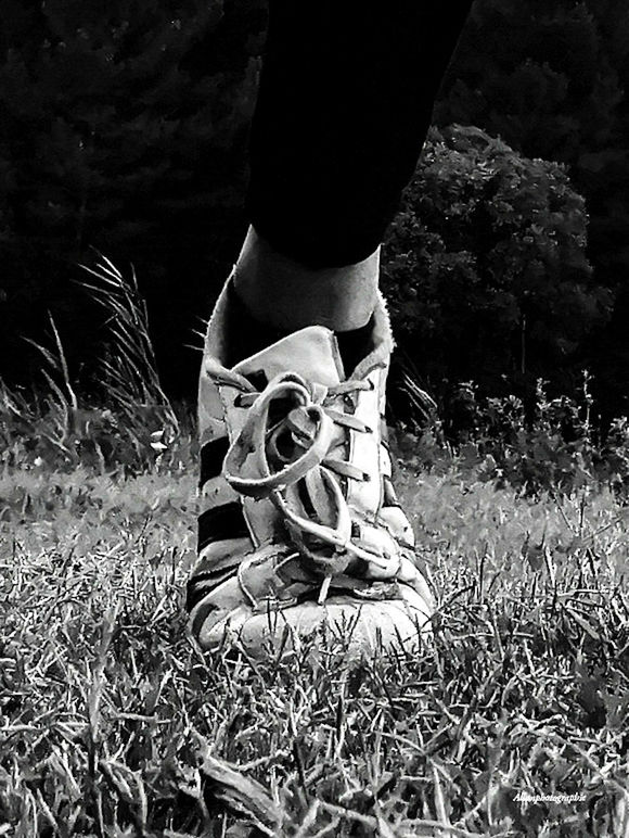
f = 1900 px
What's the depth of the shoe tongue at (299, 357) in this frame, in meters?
Looks like 0.837 m.
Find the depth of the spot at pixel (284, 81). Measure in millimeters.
Its depth is about 828 mm.
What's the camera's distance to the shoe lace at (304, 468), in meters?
The shoe lace at (304, 468) sits about 0.799 m away.
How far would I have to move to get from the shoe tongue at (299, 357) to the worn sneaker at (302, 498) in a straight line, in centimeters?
Straight line: 6.6 cm.
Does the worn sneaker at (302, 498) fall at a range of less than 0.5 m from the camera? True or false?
False
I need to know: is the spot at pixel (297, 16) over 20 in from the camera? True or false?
True
